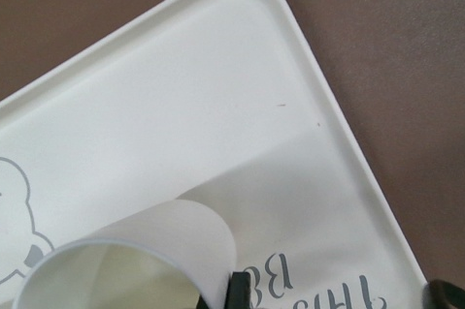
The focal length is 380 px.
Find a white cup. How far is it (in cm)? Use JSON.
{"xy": [145, 267], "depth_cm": 20.0}
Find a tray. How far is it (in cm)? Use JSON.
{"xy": [203, 103], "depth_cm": 20.9}
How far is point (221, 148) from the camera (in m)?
0.209
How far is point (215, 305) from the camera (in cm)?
12.9
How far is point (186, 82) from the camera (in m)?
0.209
